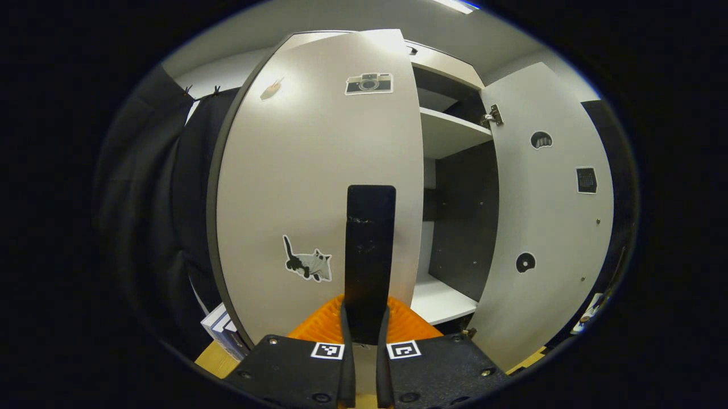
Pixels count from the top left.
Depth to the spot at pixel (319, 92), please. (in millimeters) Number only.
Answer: 161
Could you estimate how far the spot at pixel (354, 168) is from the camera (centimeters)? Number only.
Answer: 16.0
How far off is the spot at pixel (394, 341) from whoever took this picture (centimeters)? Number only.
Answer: 7.1
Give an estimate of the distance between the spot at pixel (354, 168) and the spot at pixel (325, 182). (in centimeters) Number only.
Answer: 3.0
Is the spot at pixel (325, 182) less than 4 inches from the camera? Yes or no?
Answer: No
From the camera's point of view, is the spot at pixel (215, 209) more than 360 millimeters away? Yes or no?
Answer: No
